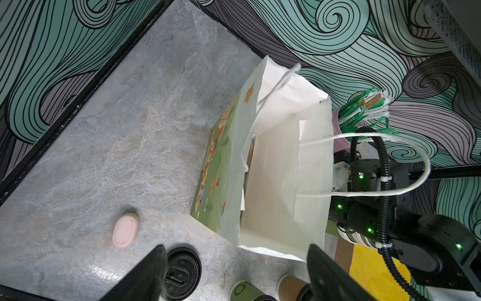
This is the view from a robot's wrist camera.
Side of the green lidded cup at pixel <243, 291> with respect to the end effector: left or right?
right

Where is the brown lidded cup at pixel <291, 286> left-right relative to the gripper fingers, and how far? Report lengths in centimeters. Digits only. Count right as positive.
+13.2

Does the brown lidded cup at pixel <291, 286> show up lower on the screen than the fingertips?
yes

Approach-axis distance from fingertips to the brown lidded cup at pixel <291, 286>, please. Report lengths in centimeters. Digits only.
16.1

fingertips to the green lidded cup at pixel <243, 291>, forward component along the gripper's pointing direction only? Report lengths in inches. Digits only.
5.3

